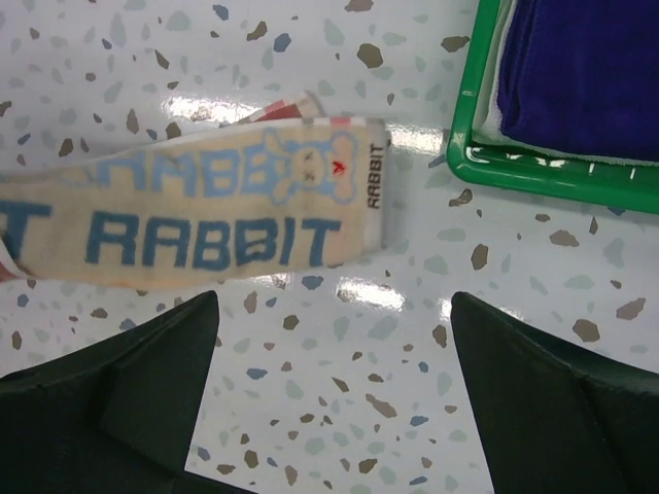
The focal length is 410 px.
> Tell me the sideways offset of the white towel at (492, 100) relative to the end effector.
right 98 mm
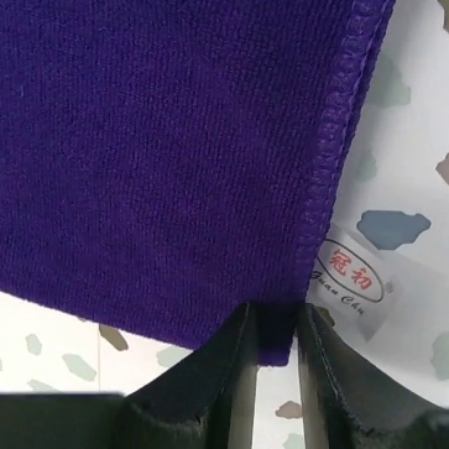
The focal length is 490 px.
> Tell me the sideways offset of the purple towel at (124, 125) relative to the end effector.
left 41 mm
